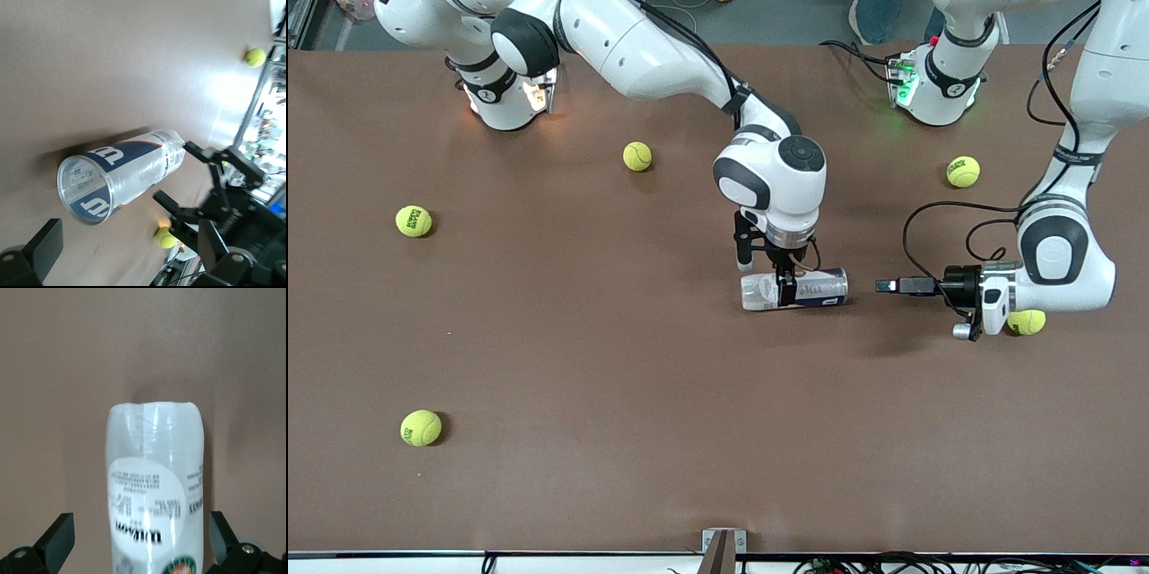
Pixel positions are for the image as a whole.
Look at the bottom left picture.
fingertips → the tennis can at [155, 491] (mm): 24
